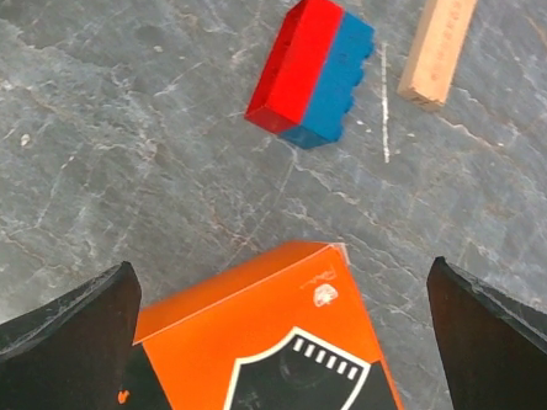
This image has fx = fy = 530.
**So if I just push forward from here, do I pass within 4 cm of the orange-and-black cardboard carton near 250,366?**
No.

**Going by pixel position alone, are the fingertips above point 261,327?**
Yes.

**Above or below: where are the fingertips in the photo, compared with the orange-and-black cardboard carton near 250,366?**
Above.

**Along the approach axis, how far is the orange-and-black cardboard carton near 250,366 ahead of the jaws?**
0.2 in.

